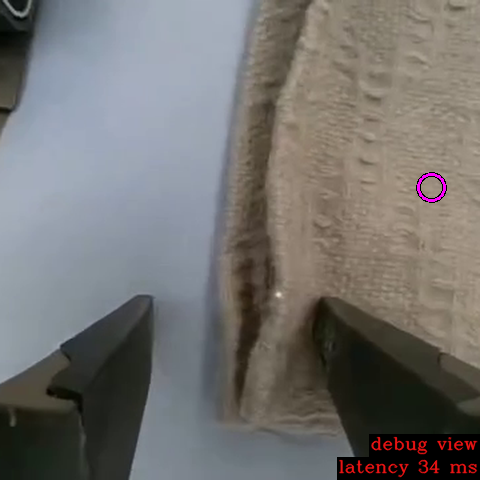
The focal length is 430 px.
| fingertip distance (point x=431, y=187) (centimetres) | 7 |
